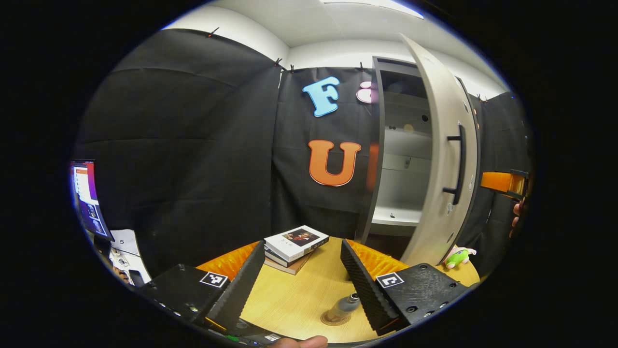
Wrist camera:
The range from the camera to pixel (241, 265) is 0.09m.
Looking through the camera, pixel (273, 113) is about 0.89m away.
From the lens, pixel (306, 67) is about 0.88m away.
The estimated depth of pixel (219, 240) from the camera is 0.73m.
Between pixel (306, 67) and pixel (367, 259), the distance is 1.26m.
